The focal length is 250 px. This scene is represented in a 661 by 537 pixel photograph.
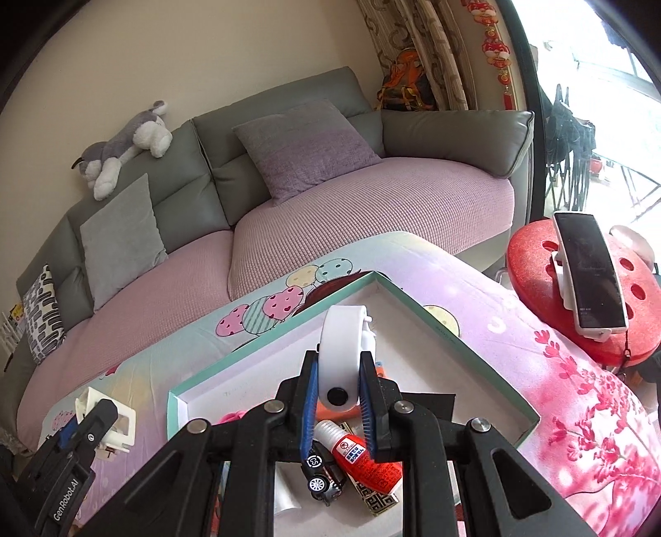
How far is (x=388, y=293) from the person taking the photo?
11.05 inches

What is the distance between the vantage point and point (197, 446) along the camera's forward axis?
53 mm

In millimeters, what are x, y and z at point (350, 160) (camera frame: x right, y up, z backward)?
(53, 446, -777)

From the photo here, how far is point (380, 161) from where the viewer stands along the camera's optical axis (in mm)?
813

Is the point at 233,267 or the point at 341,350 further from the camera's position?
the point at 233,267

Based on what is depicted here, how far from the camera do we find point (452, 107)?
31.67 inches

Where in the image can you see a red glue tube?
(364, 455)

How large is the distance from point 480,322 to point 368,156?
76.3cm

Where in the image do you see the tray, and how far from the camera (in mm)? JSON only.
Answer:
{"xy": [475, 357], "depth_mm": 177}

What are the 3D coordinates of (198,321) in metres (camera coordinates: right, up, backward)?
(-0.237, -0.051, -0.393)

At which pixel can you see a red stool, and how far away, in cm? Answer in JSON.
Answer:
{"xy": [530, 275], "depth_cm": 25.4}

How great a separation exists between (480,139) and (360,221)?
1.677 ft

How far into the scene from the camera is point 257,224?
0.661m

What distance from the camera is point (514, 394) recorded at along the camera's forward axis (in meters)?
0.142

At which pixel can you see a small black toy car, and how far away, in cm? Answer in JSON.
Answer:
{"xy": [322, 475], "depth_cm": 14.2}

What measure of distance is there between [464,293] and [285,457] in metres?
0.262

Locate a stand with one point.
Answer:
[567,289]

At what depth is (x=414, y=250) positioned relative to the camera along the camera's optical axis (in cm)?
35.8

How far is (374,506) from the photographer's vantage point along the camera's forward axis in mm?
126

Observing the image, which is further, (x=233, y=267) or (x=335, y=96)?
(x=335, y=96)

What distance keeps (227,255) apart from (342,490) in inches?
26.22

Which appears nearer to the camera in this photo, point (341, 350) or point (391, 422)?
point (391, 422)
